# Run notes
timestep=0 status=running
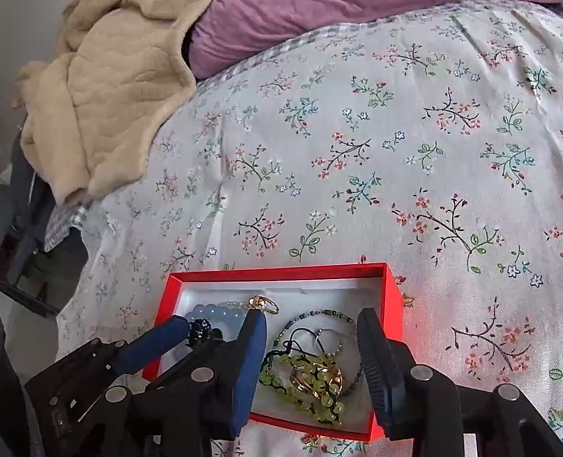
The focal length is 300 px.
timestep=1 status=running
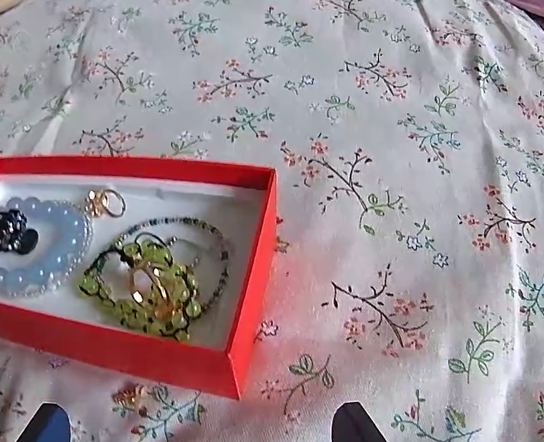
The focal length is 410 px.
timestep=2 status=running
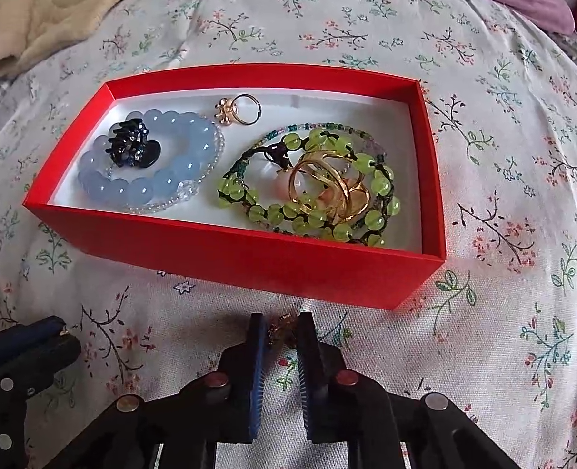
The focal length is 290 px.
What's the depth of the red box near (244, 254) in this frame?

95 millimeters

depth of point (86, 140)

133 millimeters

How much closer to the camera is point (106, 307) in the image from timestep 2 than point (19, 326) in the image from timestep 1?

34 millimeters

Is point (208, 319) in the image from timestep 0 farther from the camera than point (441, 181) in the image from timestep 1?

No

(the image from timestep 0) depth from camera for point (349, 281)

169 millimeters

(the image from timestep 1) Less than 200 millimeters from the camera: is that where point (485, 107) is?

No

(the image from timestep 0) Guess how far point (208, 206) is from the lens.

353 millimeters

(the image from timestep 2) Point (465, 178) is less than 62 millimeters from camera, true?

No

